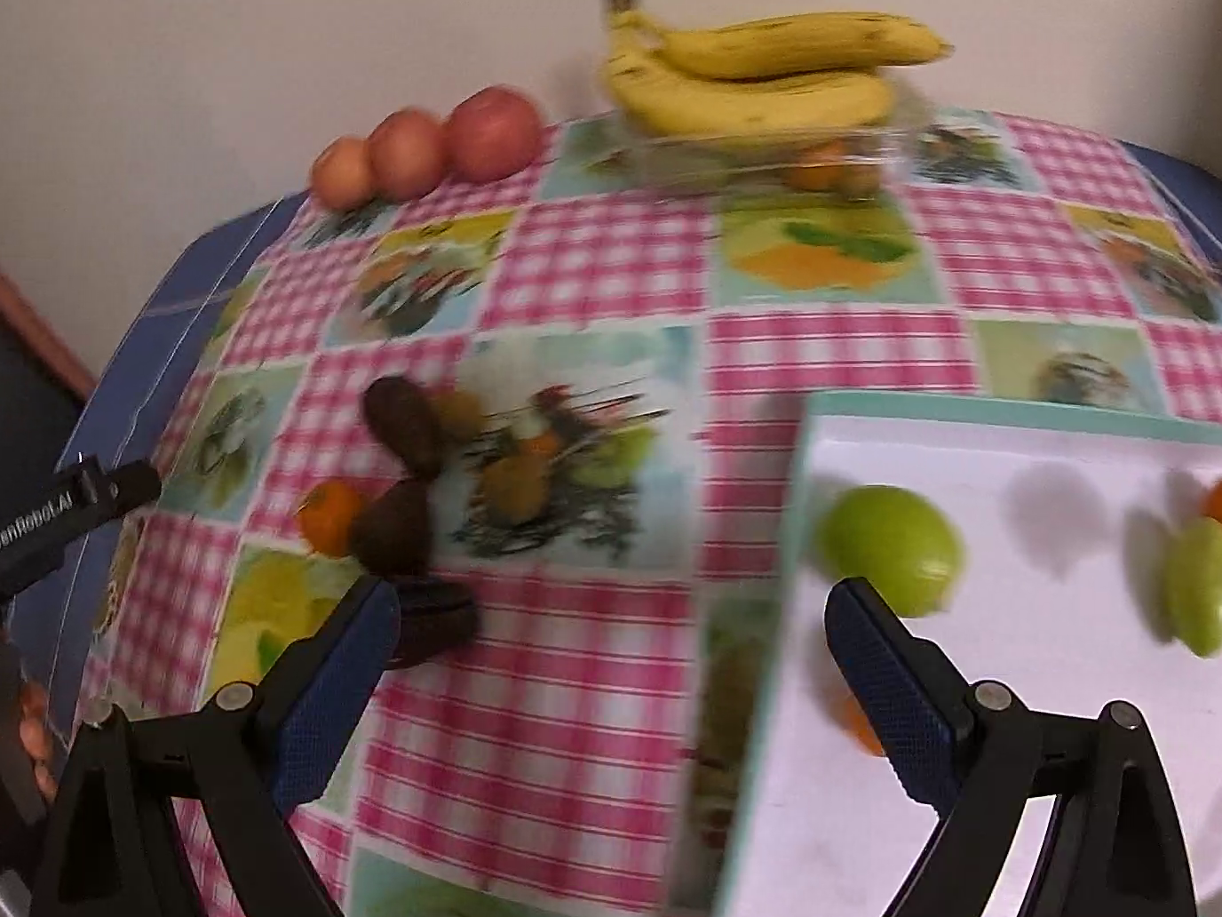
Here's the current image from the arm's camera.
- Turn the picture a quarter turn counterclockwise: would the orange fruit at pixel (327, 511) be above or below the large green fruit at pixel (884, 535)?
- Below.
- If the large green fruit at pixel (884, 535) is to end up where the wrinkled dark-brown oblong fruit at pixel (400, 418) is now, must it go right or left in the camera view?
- Left.
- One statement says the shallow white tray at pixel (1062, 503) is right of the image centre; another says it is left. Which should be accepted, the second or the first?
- The first.
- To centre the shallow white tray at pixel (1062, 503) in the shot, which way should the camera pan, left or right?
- Right.
